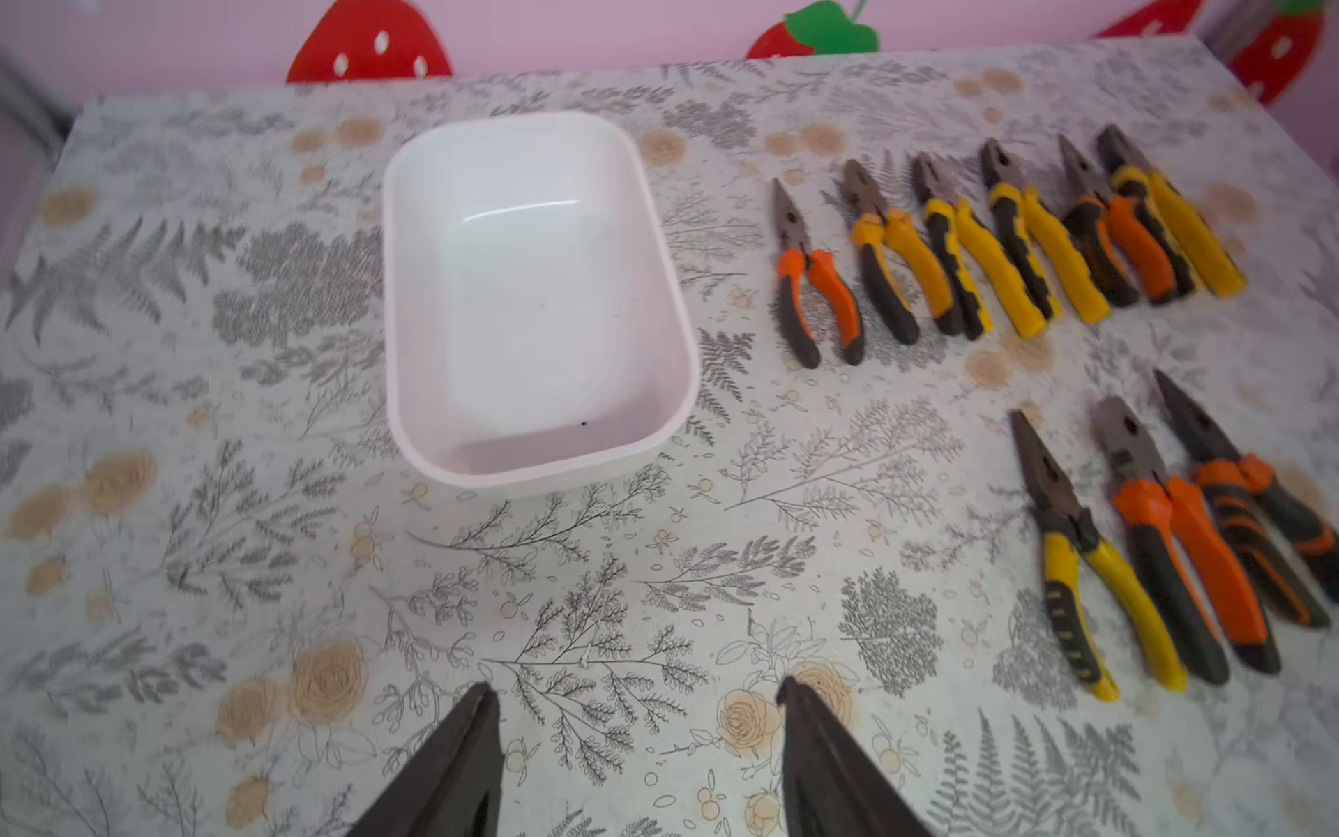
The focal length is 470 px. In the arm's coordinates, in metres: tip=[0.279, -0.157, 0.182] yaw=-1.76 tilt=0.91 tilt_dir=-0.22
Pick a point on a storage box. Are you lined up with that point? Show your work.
Storage box: at (522, 305)
Spot straight below the gripper: (642, 681)
Error right in the picture ~ -0.088 m
Error up in the picture ~ 0.224 m
Picture right, in the arm's axes = (cos(yaw), sin(yaw)) = (cos(-1.76), sin(-1.76)) = (-0.188, -0.982)
Picture up, in the arm's axes = (-sin(yaw), cos(yaw)) = (0.982, -0.188)
Move = error right * picture right + error up * picture up = -0.088 * (-0.188, -0.982) + 0.224 * (0.982, -0.188) = (0.237, 0.044) m
New position = tip + move = (0.279, -0.157) + (0.237, 0.044) = (0.516, -0.113) m
Distance to move = sqrt(0.237**2 + 0.044**2) = 0.241 m
Lined up (within 0.02 m)? 0.241 >= 0.02, so no
